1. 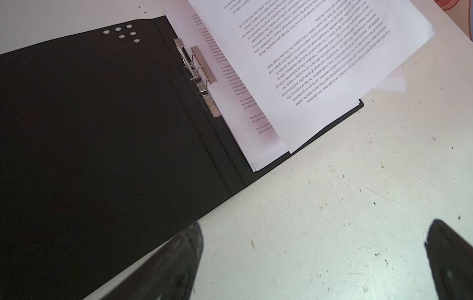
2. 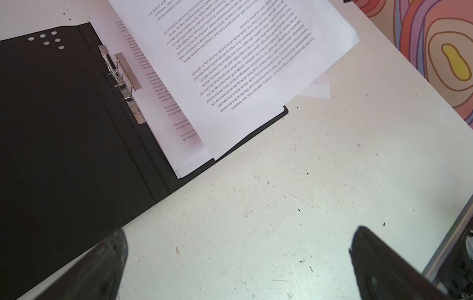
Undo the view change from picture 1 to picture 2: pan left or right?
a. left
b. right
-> a.
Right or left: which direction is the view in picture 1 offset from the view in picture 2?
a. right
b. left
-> b.
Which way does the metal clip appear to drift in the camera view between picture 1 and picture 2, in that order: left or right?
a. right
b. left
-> b.
